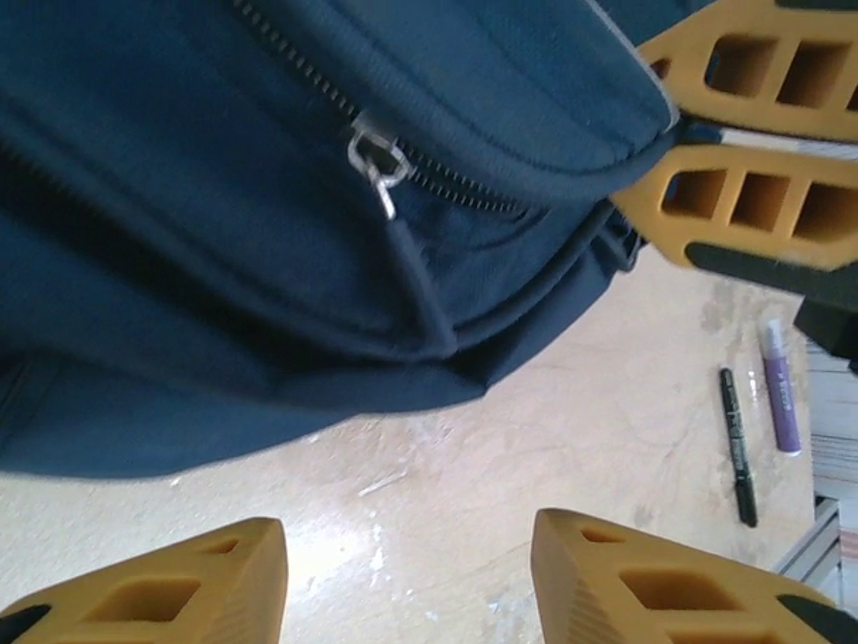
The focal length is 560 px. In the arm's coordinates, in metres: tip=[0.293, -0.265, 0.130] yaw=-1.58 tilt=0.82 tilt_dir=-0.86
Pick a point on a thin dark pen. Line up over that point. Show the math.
Thin dark pen: pixel (738, 445)
Where the gripper would land: (191, 455)
Offset right in the picture ≈ 0.421 m
Offset up in the picture ≈ -0.035 m
Picture right, in the arm's axes = (cos(yaw), sin(yaw)) = (cos(-1.58), sin(-1.58)) = (-0.009, -1.000)
Picture up, in the arm's axes = (-sin(yaw), cos(yaw)) = (1.000, -0.009)
Move = offset right × picture right + offset up × picture up = 0.421 × (-0.009, -1.000) + (-0.035) × (1.000, -0.009) = (-0.039, -0.421) m
Target = tip + move = (0.293, -0.265) + (-0.039, -0.421) = (0.254, -0.686) m
Length of the move = √((-0.039)² + (-0.421)²) = 0.423 m
Lined up before the move (within 0.02 m)? 0.423 ≥ 0.02, so no
